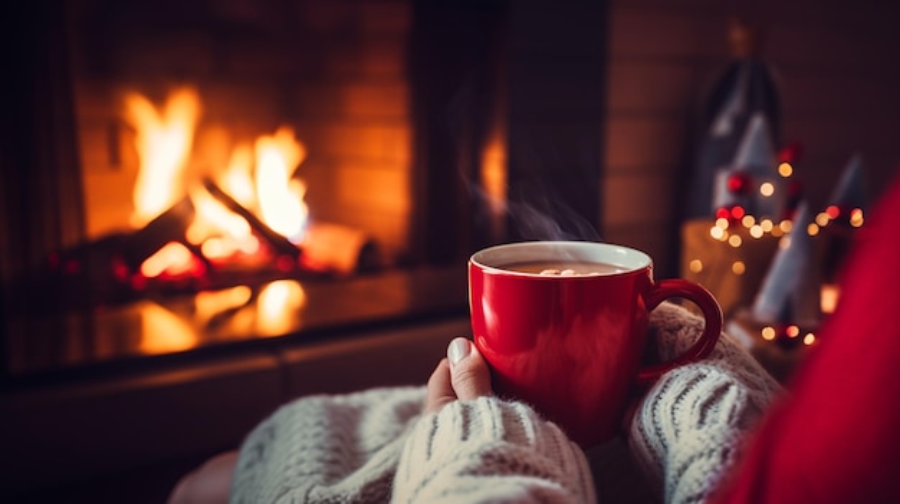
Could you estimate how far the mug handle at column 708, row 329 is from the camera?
601mm
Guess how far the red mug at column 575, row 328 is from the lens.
589mm
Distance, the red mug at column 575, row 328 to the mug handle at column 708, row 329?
69mm
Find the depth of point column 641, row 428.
593mm
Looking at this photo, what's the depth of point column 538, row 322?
590mm
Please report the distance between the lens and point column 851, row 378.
489mm
